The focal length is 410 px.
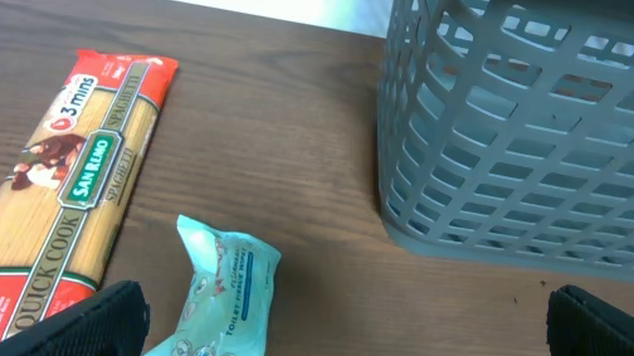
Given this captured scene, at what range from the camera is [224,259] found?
277mm

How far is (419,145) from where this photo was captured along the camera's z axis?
254mm

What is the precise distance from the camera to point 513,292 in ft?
1.146

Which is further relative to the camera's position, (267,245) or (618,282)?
(618,282)

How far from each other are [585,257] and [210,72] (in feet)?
1.366

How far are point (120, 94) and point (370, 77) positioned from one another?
0.925ft

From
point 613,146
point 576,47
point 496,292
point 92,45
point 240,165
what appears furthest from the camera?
point 92,45

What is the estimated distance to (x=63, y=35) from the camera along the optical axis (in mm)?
472

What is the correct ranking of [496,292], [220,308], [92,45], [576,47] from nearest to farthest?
[576,47] → [220,308] → [496,292] → [92,45]

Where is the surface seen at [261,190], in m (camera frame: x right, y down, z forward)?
(-0.050, 0.011, 0.380)

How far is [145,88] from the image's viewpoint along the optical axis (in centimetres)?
40.0

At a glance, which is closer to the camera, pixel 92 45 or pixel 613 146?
pixel 613 146

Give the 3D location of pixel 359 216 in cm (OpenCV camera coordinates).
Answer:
(3.9, 3.6, 37.7)

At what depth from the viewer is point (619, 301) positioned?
0.356 m

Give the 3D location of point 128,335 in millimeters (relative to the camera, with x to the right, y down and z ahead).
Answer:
(-41, 34, 94)

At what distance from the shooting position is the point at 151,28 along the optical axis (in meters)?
0.505

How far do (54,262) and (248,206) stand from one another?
5.66 inches

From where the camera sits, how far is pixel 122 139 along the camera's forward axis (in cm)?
35.7

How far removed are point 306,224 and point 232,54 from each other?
249mm

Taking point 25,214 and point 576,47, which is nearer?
point 576,47

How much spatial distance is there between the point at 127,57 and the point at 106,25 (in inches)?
4.24

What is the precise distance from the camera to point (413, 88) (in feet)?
0.807

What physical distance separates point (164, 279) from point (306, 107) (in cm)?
23.3
